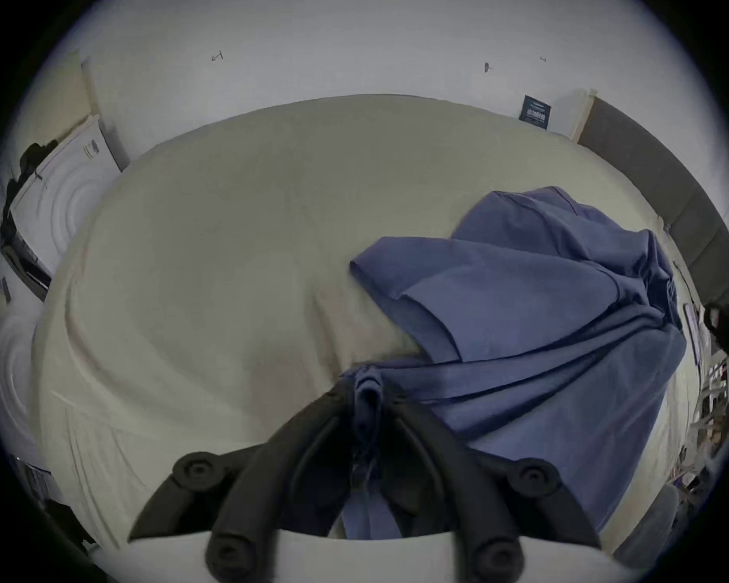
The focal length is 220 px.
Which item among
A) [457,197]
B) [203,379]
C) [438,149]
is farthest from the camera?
[438,149]

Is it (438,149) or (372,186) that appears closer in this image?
(372,186)

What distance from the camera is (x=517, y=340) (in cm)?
11.8

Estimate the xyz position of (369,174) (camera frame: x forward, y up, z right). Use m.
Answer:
(0.197, 0.113, 0.005)

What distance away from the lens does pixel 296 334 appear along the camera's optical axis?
11.3 cm

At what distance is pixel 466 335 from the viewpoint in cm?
11.8

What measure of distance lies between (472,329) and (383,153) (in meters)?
0.218

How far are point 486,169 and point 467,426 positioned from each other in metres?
0.273

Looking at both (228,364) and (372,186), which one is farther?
(372,186)

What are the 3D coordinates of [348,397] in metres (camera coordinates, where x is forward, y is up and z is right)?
(0.091, -0.047, -0.007)

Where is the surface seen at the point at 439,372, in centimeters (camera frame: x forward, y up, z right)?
(11.3, -4.5, 4.1)

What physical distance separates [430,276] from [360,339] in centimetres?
5.7

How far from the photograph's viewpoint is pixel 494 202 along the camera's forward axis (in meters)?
0.171

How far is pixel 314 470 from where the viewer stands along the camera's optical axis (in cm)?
5.7

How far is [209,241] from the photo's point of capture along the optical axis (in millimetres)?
153

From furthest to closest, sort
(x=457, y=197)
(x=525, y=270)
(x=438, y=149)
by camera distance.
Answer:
(x=438, y=149), (x=457, y=197), (x=525, y=270)

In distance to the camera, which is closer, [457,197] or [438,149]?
[457,197]

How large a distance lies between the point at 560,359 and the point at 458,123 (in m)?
0.465

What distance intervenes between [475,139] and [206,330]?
1.420 ft

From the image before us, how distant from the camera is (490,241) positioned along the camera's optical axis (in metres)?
0.150

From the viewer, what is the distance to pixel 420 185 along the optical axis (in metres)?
0.188

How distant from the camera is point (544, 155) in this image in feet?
0.986

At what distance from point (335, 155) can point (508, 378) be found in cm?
26.7
